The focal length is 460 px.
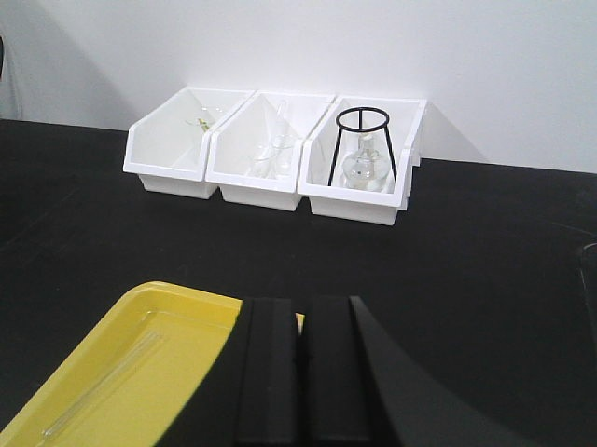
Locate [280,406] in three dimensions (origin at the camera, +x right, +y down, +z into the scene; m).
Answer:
(-0.003, 0.032, 0.075)

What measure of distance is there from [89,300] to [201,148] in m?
0.28

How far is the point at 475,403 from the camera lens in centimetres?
45.4

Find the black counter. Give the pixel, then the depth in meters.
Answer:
[486,279], 0.583 meters

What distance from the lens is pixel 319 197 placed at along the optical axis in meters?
0.69

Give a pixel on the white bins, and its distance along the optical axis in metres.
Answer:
(270, 149), 0.879 metres

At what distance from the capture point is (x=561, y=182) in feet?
2.42

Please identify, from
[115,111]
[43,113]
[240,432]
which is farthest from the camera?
[43,113]

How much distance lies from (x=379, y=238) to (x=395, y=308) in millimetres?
132

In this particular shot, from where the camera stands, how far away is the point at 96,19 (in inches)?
35.46

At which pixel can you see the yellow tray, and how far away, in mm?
(112, 373), 519 mm

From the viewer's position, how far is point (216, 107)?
0.91 m

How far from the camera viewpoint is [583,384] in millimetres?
460

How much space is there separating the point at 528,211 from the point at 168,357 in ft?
1.76

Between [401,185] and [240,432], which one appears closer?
[240,432]

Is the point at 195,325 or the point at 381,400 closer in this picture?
the point at 381,400

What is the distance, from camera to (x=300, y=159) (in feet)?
2.25

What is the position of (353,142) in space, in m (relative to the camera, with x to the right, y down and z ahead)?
(0.087, -0.102, 0.714)

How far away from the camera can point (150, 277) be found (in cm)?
64.5

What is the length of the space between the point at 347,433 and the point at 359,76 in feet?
2.52
